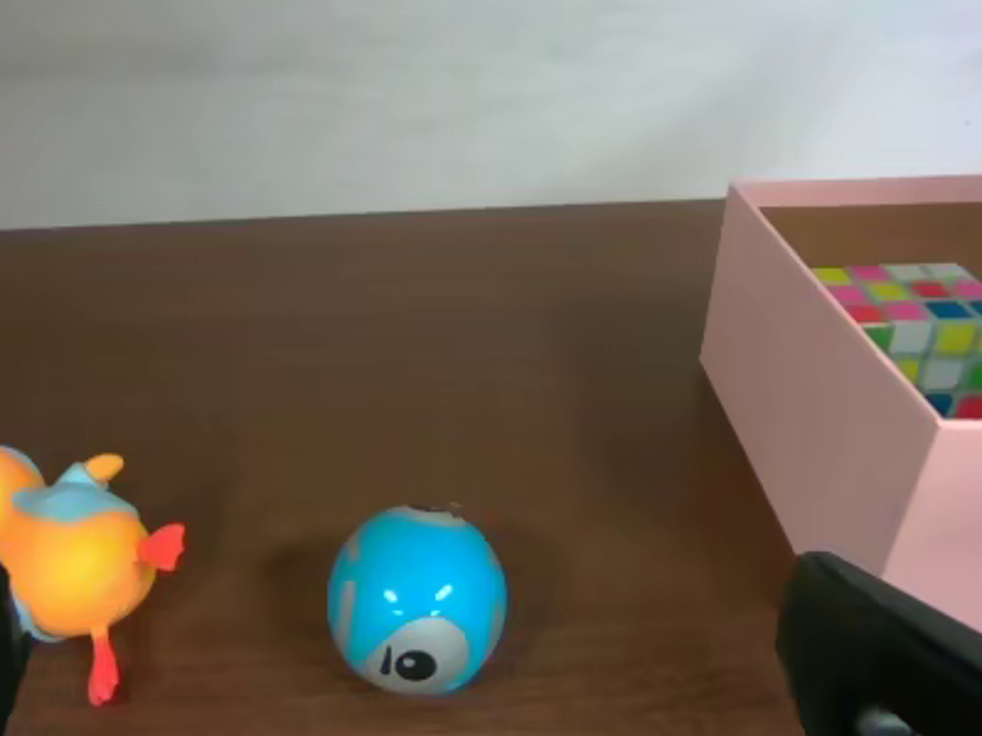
### Sweeping the cube seen at <938, 323> farther from the ball: fingers go on which side of the cube seen at <938, 323>, left or right, in the camera view?
Left

### A pointer held at the orange toy should indicate the ball. Which way in the image does it aim horizontally, left or right?
Right

### When swapping the orange toy and the cube seen at <938, 323>, which object travels toward the right of the frame: the cube seen at <938, 323> or the orange toy?
The orange toy

